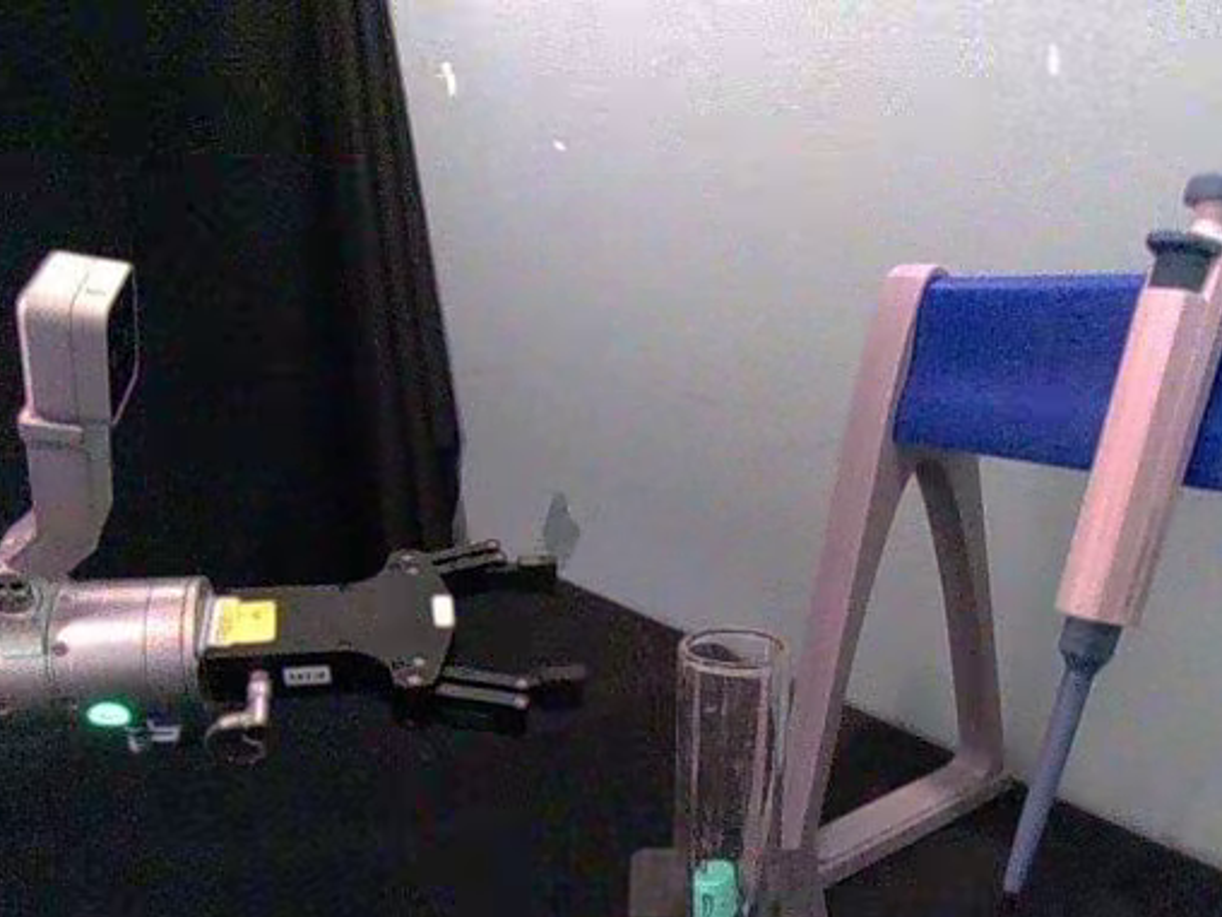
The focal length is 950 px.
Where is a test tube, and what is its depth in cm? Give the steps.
Pixel: (730, 708)
Edges: (679, 848), (773, 851)
Size in the image = √((773 − 679)² + (851 − 848)²) = 94 px
Actual size ≈ 1.4 cm
Depth = focal length × actual size ÷ size in the image = 950 × 1.4 ÷ 94 = 14.1 cm
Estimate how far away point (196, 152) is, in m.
0.867
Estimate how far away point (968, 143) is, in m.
0.474
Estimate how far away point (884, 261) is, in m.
0.533
